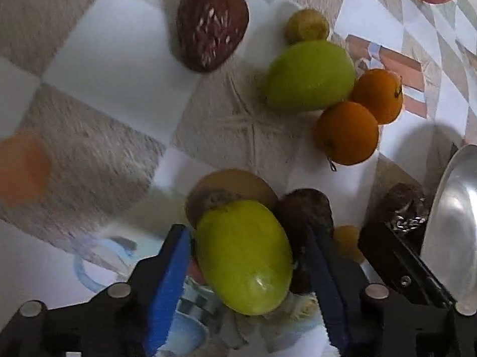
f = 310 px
> with the dark wrinkled fruit at column 211, row 14 as reference, is the green mango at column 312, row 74 up or down in the image
Down
> Keeping the green mango where it is, which way must the dark wrinkled fruit at column 211, row 14 be moved to reach it, right or left?
Right
> Is the green mango too wide for a parallel gripper with a 85 millimeters stroke?
No
